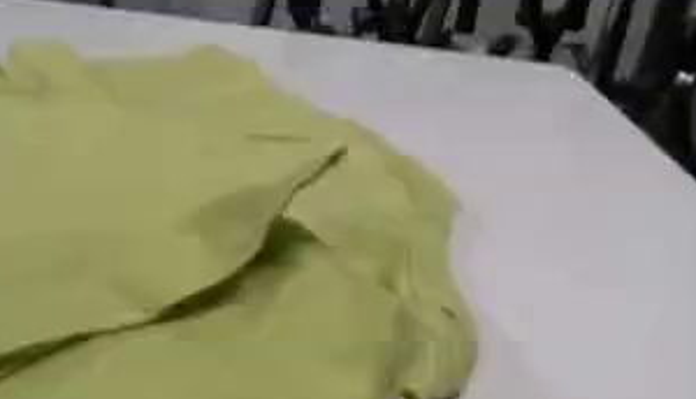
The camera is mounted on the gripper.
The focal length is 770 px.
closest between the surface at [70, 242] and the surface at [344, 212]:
The surface at [70, 242].
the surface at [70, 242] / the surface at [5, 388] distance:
0.085 m.
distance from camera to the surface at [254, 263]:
0.302 m.
